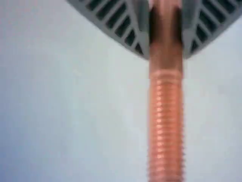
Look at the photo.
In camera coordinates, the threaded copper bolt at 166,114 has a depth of 7.7 cm.
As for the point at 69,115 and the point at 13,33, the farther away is the point at 69,115.
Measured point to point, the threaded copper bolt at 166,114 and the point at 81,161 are 14.3 cm apart.
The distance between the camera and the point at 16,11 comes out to 11.9 cm.
